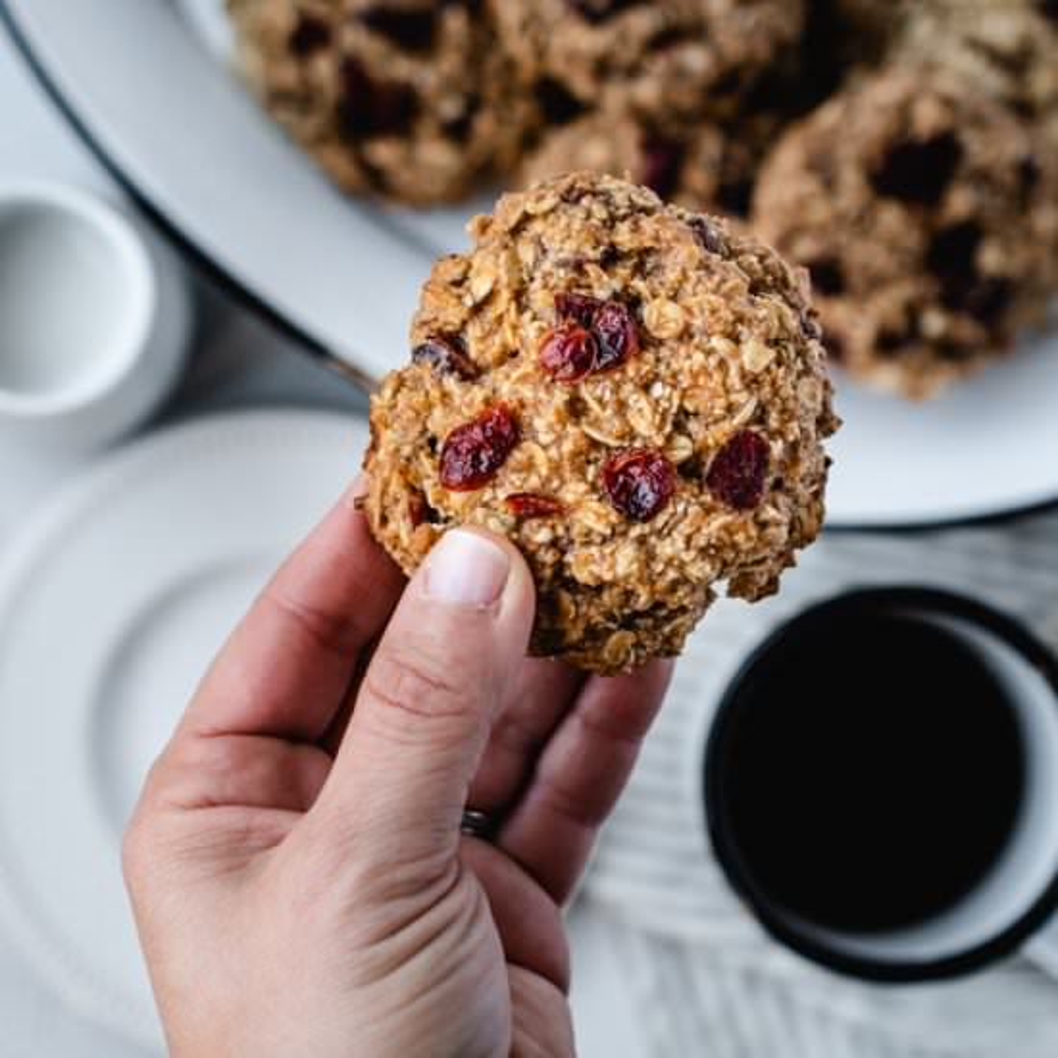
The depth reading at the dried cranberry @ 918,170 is 519 mm.
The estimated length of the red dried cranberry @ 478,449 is 17 mm.
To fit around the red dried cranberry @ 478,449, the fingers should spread 10 mm.
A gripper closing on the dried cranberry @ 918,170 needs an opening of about 15 mm.
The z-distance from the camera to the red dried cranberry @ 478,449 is 382 mm.
